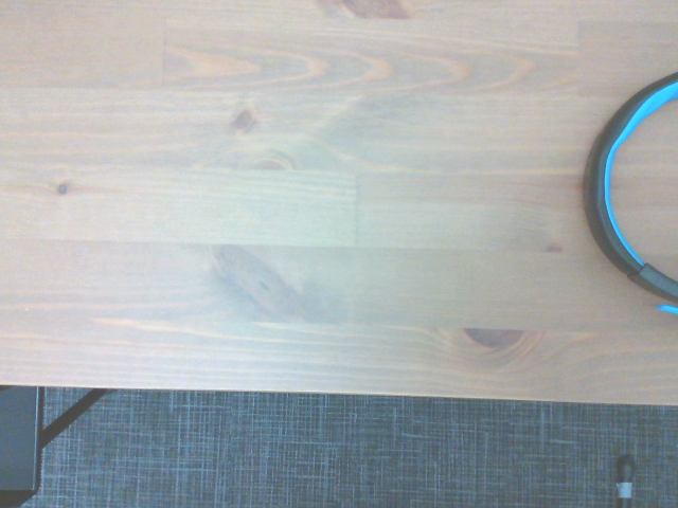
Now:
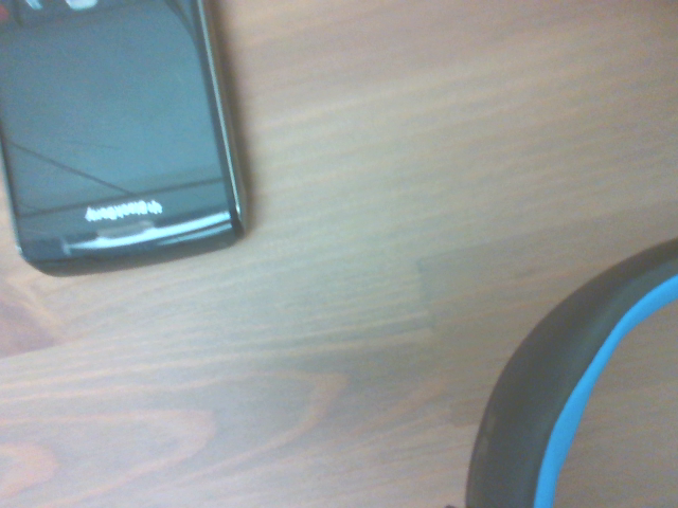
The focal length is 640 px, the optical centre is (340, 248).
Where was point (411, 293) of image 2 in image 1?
[573, 33]
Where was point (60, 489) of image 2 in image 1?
[391, 84]
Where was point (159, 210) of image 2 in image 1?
out of view
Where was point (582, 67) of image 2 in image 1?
out of view
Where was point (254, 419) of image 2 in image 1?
[487, 73]
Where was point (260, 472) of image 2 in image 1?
[483, 97]
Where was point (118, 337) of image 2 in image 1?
[437, 21]
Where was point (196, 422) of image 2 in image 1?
[461, 68]
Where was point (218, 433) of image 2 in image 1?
[470, 75]
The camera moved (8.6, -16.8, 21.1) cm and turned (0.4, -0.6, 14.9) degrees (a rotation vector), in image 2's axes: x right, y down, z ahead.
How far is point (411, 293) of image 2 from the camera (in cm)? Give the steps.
In image 1: (573, 33)
Lens distortion: small
Without the rotation = (573, 33) rotated by (-0.4, 0.6, -14.9) degrees = (517, -16)
Parallax in y = -16 - 293 = -309 px
Pixels from centre = -16 - 248 = -264 px
Depth = (focal length * move down - pixels from centre * move ahead) / parallax = (640 * (-16.8) - (-264) * 21.1) / (-309) = (-10752 - (-5570.4)) / (-309) = -5181.6 / (-309) = 16.8 cm
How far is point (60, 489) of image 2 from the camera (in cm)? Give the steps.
In image 1: (391, 84)
Lens distortion: small
Without the rotation = (391, 84) rotated by (-0.4, 0.6, -14.9) degrees = (354, 80)
Parallax in y = 80 - 489 = -409 px
Pixels from centre = 80 - 248 = -168 px
Depth = (focal length * move down - pixels from centre * move ahead) / parallax = (640 * (-16.8) - (-168) * 21.1) / (-409) = (-10752 - (-3544.8)) / (-409) = -7207.2 / (-409) = 17.6 cm
